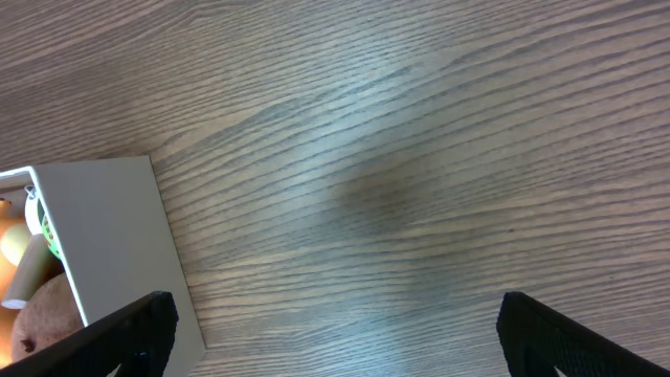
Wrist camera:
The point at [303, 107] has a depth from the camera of 269 mm.
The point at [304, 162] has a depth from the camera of 276 mm.
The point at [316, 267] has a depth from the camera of 288 mm.
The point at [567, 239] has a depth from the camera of 262 mm.
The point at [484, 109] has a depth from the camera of 254 mm.
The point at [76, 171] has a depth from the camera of 214 mm.
